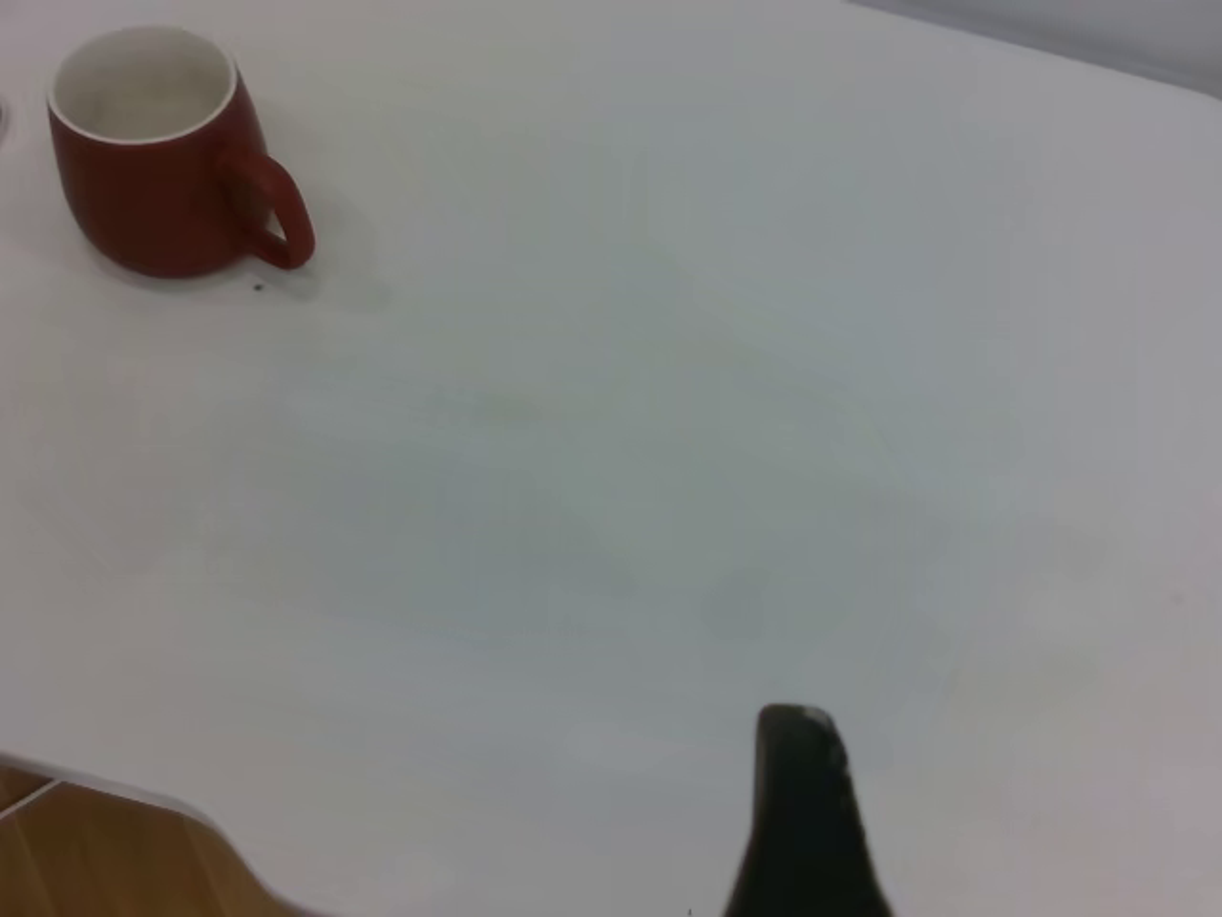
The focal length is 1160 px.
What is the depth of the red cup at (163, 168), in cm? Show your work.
Physical size ≈ 9.4 cm
Opposite edges: (75, 213), (257, 122)
Size in the image = √((257 − 75)² + (213 − 122)²) = 203 px
Depth = focal length × physical size / size in the image = 1160 × 9.4 / 203 = 53.7 cm
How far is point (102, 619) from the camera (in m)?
0.479
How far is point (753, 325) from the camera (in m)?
0.587
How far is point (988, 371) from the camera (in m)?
0.584
